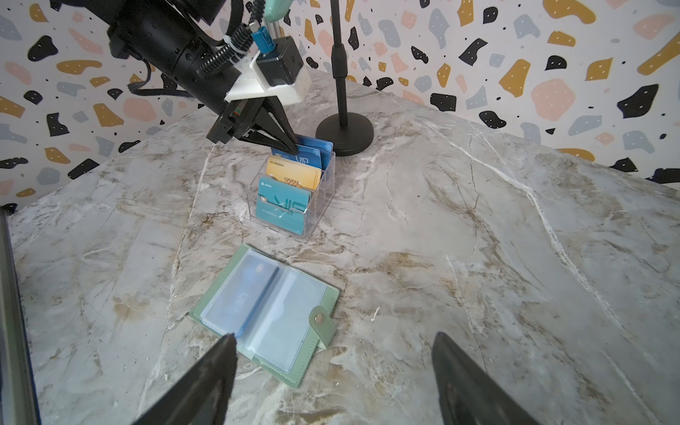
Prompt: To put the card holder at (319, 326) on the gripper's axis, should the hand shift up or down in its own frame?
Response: down

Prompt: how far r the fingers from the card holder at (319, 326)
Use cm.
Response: about 16.2 cm

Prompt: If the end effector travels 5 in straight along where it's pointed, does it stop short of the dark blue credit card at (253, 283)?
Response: yes

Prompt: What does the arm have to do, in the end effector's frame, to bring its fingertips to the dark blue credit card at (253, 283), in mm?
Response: 99 mm left, 124 mm down, 167 mm forward

